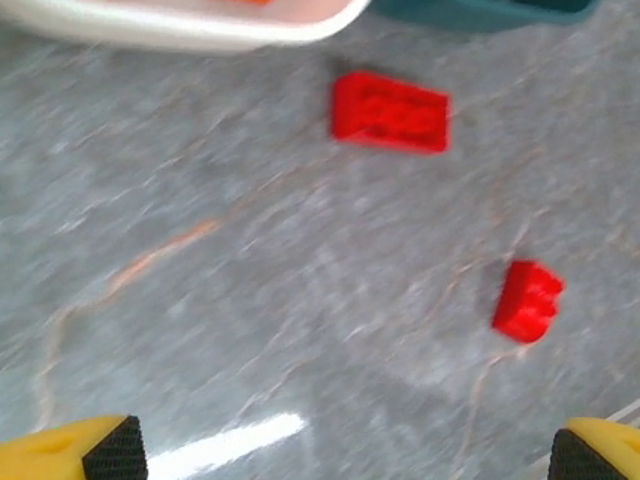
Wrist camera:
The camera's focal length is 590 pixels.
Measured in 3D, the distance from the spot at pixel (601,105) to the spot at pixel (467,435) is 10.4 inches.
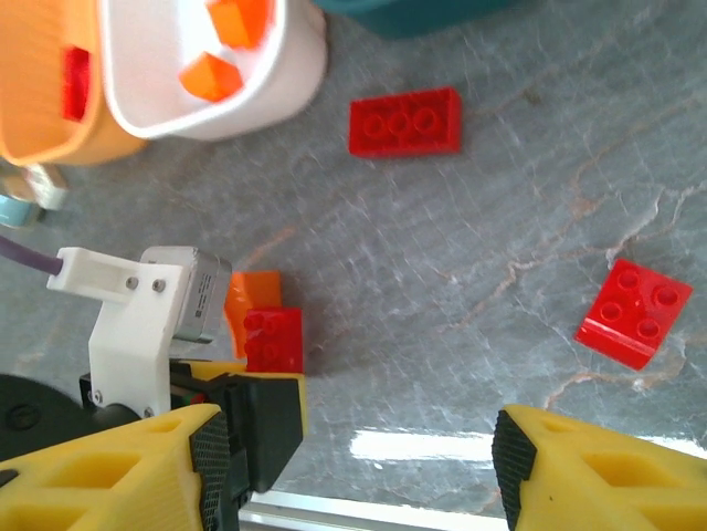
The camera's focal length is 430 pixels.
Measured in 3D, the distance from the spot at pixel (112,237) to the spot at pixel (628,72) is 17.0 inches.
